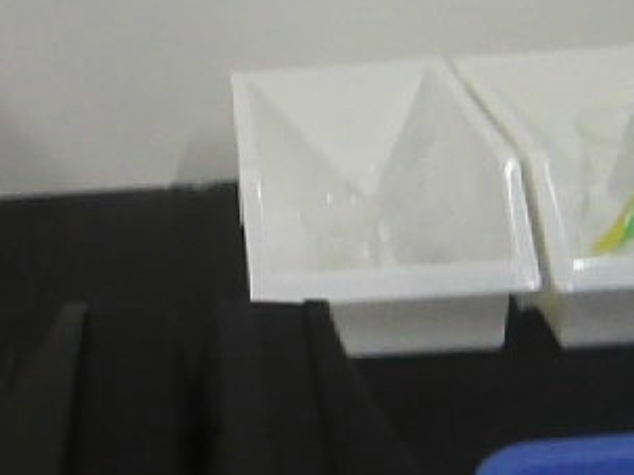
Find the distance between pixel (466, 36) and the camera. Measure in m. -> It's 0.80 meters away.
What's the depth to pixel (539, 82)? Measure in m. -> It's about 0.75 meters away.
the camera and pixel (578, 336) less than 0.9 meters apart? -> yes
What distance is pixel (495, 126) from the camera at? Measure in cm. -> 63 centimeters, roughly.
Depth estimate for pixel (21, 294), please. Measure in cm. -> Roughly 68 centimeters from the viewpoint.
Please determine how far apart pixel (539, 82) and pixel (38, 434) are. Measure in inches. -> Around 27 inches.
